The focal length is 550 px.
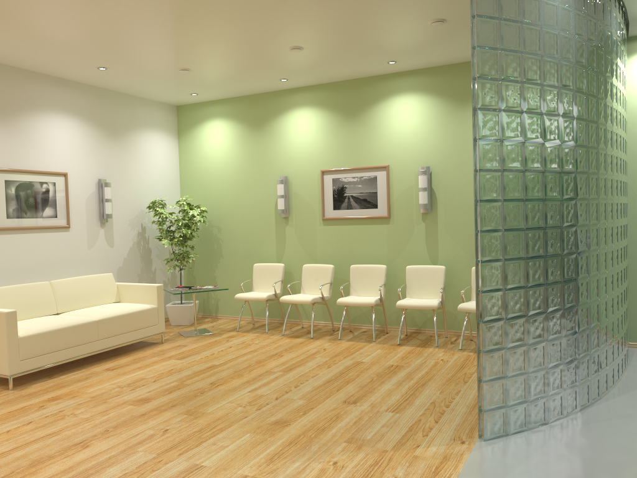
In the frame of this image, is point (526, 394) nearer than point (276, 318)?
Yes

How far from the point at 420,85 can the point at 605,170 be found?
3018mm

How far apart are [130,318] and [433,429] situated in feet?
13.0

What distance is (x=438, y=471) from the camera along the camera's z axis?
3.27 m

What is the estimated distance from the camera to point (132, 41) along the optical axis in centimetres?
556

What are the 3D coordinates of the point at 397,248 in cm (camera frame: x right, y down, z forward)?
(103, 12, 720)

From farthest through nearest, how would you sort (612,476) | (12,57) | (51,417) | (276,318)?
(276,318) > (12,57) > (51,417) > (612,476)

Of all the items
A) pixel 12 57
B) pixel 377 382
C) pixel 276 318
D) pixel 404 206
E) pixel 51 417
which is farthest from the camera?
pixel 276 318

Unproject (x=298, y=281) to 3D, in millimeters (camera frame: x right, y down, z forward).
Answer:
(-280, 601, 7894)

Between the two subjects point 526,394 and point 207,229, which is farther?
point 207,229

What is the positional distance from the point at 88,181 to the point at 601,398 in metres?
6.31

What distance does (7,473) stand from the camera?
3413mm

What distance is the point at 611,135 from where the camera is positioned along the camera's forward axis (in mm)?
4611

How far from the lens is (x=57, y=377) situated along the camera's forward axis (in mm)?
5530

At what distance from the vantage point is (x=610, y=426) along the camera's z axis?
12.7 ft

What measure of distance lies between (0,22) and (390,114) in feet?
14.4

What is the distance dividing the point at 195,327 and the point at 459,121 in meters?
4.36

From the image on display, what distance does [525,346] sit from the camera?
381 centimetres

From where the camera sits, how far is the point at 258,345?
263 inches

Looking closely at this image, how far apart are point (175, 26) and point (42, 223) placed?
3.03 meters

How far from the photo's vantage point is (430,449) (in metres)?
3.59

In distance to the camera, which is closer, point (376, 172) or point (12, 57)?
point (12, 57)

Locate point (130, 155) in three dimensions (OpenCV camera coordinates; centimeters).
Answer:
(-268, -119, 786)
